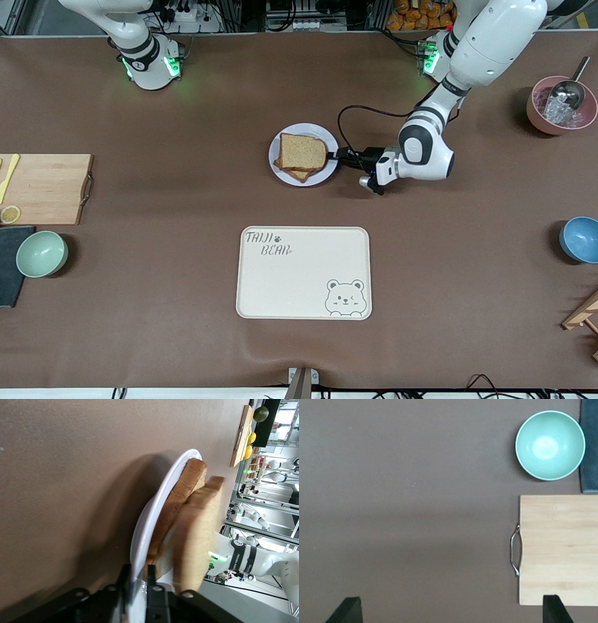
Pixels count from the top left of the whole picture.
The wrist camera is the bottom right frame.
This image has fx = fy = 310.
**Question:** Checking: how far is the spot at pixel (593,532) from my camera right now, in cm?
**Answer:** ~61.9 cm

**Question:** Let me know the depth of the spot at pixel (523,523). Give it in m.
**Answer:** ~0.634 m

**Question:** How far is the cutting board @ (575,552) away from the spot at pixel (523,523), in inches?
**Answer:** ~4.9 in

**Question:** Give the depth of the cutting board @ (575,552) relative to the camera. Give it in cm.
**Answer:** ~62.9 cm

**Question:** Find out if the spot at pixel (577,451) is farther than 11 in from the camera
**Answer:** yes

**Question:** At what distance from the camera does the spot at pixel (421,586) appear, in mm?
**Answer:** ~692 mm

